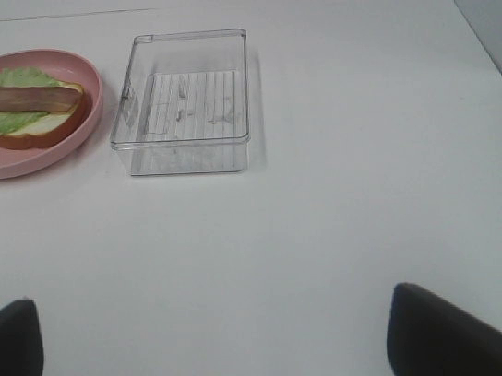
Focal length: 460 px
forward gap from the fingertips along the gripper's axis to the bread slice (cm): 38.6
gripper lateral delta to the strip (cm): left by 15.5
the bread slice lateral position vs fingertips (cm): left by 15.5
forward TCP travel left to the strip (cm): 41.9
